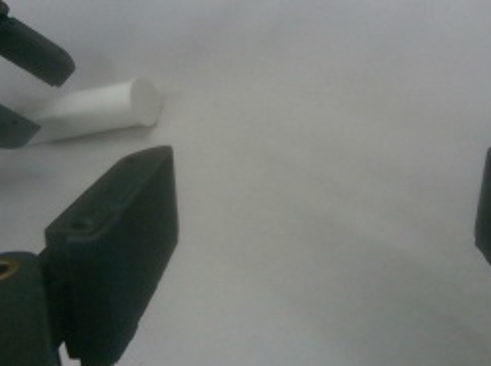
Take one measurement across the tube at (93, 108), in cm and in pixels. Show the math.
True span ~ 2.4 cm
Opposite edges: (90, 89), (97, 132)
Apparent span = sqrt((97 - 90)**2 + (132 - 89)**2) = 44 px
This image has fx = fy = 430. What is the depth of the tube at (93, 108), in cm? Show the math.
Depth = focal length * true span / apparent span = 430 * 2.4 / 44 = 23.5 cm
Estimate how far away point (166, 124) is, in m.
0.237
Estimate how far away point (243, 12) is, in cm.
28.2
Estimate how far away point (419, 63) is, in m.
0.211
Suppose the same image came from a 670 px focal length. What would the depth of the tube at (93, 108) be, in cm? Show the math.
Depth = focal length * true span / apparent span = 670 * 2.4 / 44 = 36.5 cm
